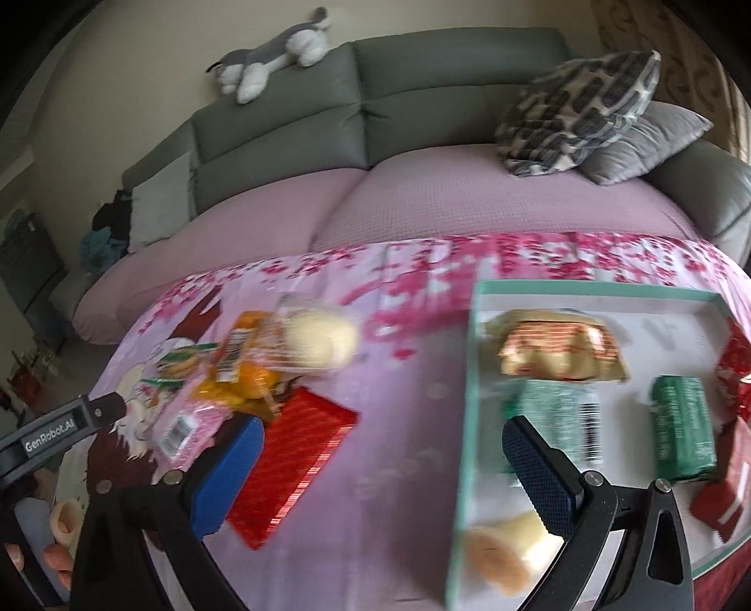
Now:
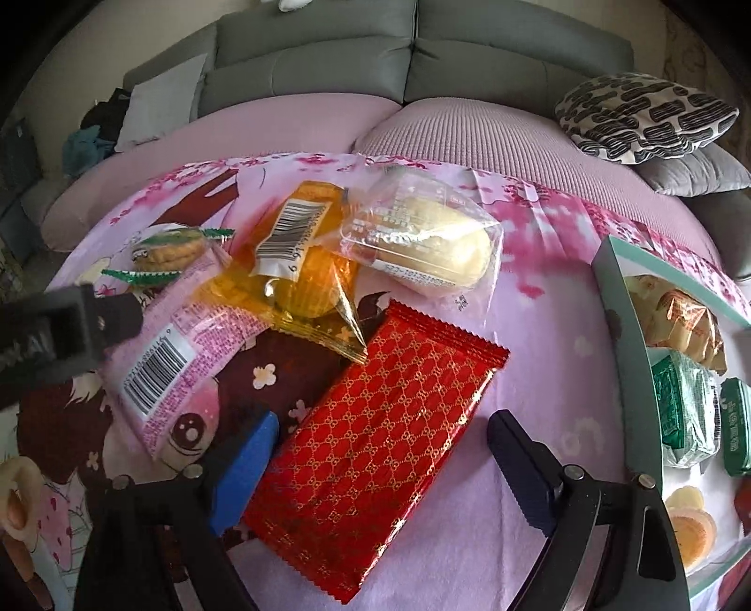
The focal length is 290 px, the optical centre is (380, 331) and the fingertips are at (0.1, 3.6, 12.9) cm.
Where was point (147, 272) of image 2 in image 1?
[168, 379]
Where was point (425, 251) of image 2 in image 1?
[295, 357]
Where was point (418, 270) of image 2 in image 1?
[296, 367]
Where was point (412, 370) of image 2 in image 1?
[297, 426]
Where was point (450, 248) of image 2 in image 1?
[310, 350]
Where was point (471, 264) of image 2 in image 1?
[329, 355]
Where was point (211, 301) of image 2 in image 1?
[202, 395]
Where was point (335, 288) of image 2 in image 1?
[257, 383]
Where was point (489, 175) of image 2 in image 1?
[407, 245]
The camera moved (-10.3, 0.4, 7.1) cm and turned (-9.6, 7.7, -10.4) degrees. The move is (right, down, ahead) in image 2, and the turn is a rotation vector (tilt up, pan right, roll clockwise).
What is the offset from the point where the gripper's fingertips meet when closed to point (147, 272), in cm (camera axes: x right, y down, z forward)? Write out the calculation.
In image 1: (168, 379)
Lens distortion: too large to triangulate
Estimated depth ≈ 11.9 cm
Right of the camera ≈ -12.9 cm
Down from the camera ≈ -3.3 cm
From the fingertips = (right, down, depth) − fingertips = (-12.9, -3.3, 11.9) − (0.1, 3.6, 12.9) = (-13.0, -6.9, -1.0) cm
Between the fingers? no
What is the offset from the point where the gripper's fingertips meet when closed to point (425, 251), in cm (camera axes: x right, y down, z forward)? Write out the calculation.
In image 1: (295, 357)
Lens distortion: small
Corrected for the turn = (295, 357) rotated by (9.6, -7.7, 10.4) degrees = (251, 288)
Shift in x = 251 − 425 = -174 px
Pixels from centre = 251 − 380 = -129 px
Depth = (focal length × move right − pixels from centre × move ahead) ÷ shift = (290 × (-10.3) − (-129) × 7.1) ÷ (-174) = (-2987 − (-915.9)) ÷ (-174) = -2071.1 ÷ (-174) = 11.9 cm
Right of the camera = (x − centre x) × depth ÷ focal length = (425 − 380) × 11.9 ÷ 290 = 1.8 cm
Down from the camera = (y − centre y) × depth ÷ focal length = (251 − 331) × 11.9 ÷ 290 = -3.3 cm
From the fingertips = (right, down, depth) − fingertips = (1.8, -3.3, 11.9) − (0.1, 3.6, 12.9) = (1.7, -6.9, -1.0) cm
Between the fingers? no
